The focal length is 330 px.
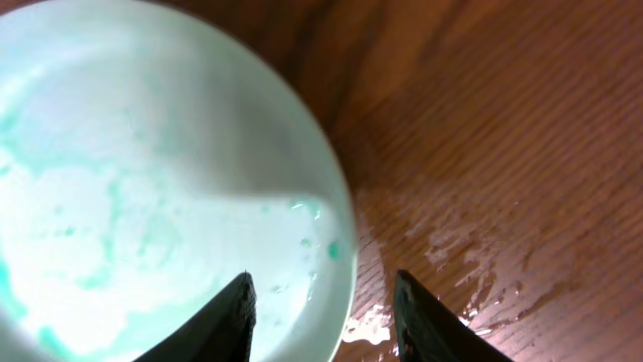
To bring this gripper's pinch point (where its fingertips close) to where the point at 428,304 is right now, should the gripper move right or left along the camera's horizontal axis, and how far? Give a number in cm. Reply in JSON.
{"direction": "right", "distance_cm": 2.5}

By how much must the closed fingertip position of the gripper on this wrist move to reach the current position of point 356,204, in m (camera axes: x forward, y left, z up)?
(0.043, -0.016, 0.024)

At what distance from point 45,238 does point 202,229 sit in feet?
0.25

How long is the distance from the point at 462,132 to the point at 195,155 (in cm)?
10.9

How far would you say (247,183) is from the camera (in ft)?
0.44

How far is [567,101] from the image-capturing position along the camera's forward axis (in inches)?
4.82

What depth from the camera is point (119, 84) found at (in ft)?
0.43

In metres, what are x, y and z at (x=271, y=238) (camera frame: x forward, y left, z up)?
(0.139, 0.020, -0.025)

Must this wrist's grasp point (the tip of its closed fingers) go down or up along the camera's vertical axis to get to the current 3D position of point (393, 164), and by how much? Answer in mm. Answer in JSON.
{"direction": "up", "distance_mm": 41}

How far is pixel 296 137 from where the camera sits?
128mm

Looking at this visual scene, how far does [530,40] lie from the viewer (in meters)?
0.12

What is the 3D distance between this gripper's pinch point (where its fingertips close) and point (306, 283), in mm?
46

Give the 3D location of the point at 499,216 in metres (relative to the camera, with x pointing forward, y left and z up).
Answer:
(0.132, -0.074, -0.015)

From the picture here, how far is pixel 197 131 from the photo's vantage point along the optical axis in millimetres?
134

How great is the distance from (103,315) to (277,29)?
15.2cm

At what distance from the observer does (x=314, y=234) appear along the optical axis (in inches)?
5.35

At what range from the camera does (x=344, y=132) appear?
134mm

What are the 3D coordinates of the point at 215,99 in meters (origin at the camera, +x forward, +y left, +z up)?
(0.130, 0.041, 0.032)

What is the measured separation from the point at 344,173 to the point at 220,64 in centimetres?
6.5

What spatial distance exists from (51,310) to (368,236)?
156 millimetres

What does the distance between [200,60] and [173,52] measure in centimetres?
1.1

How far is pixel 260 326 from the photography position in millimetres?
145
